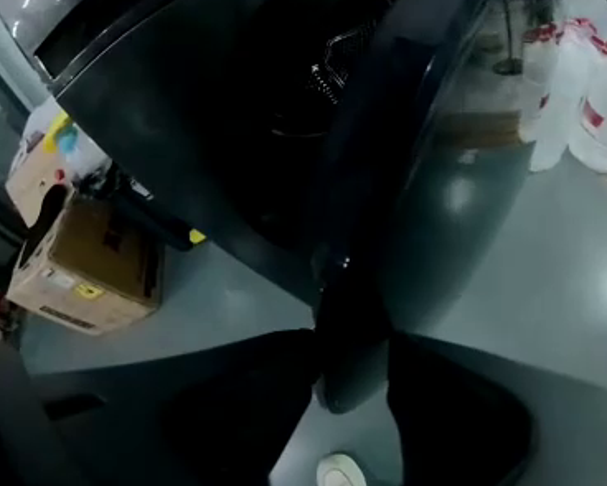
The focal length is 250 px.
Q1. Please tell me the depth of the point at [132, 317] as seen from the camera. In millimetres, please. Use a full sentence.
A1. The distance from the camera to the point at [132, 317] is 976 millimetres.

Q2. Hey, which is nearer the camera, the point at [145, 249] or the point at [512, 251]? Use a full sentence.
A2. Measured from the camera, the closer of the point at [145, 249] and the point at [512, 251] is the point at [512, 251].

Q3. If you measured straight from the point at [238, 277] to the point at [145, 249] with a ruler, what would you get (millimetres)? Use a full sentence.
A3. The actual distance between the point at [238, 277] and the point at [145, 249] is close to 477 millimetres.

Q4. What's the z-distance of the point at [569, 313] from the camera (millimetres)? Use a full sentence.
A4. In camera coordinates, the point at [569, 313] has a depth of 434 millimetres.

